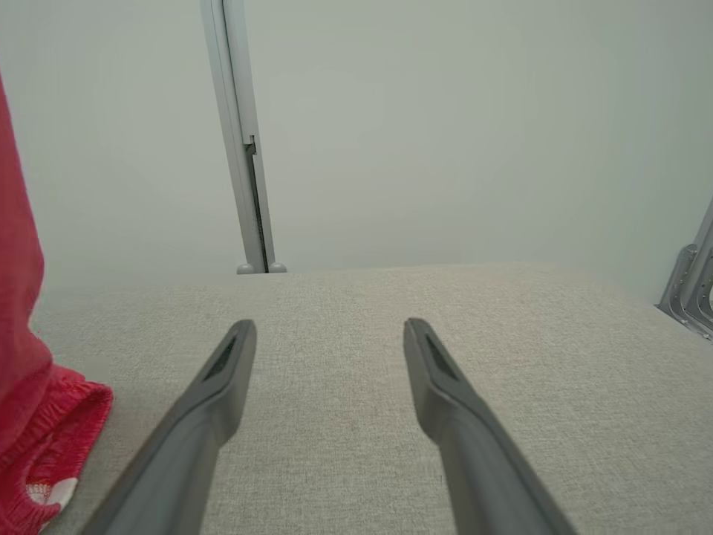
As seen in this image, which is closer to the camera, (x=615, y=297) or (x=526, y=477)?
(x=526, y=477)

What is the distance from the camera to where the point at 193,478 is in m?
0.06

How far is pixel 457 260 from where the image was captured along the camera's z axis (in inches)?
34.33

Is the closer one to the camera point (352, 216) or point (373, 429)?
point (373, 429)

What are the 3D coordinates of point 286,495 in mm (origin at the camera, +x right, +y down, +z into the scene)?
(-38, 126, 189)

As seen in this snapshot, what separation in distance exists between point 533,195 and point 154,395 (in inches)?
31.97

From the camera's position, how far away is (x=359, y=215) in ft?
2.64

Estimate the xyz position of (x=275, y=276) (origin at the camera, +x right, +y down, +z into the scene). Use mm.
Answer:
(-104, 12, 465)

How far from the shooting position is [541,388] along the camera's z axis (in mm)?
272

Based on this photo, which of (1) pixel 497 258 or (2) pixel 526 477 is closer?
(2) pixel 526 477

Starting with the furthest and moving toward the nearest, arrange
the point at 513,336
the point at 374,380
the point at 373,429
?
the point at 513,336 → the point at 374,380 → the point at 373,429

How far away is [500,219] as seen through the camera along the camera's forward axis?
2.751 ft

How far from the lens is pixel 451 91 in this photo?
0.72m

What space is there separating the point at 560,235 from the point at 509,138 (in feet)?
0.86

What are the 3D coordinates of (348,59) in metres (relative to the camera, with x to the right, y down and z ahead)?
(-0.016, -0.370, 0.684)

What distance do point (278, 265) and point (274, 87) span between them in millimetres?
358

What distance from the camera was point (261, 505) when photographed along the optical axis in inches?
7.22

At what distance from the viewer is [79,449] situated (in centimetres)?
19.9

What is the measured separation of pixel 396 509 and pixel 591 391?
0.575 ft

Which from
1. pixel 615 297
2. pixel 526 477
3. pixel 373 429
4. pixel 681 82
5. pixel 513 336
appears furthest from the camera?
pixel 681 82

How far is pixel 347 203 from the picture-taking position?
0.79m

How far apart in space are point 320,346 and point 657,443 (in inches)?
9.38

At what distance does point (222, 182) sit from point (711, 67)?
975 mm
